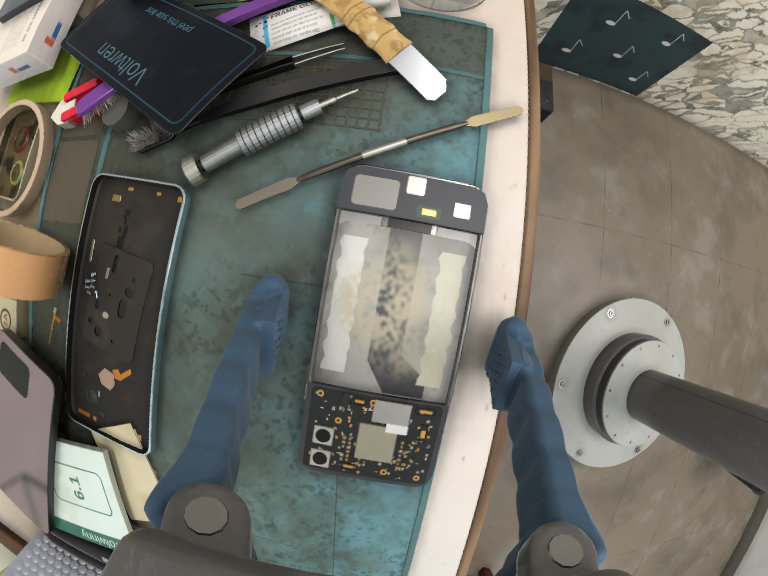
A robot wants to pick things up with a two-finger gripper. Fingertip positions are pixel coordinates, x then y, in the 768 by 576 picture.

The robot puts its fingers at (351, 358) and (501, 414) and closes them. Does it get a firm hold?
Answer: No

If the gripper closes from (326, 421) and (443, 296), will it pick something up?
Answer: No

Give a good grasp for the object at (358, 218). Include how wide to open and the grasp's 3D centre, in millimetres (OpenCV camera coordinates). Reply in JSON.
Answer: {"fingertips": [[300, 320], [473, 349]], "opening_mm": 90, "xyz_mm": [2, 24, 186]}

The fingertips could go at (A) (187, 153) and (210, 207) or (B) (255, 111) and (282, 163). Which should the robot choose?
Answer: B

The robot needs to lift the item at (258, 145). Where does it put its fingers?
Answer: [[262, 107], [283, 163]]

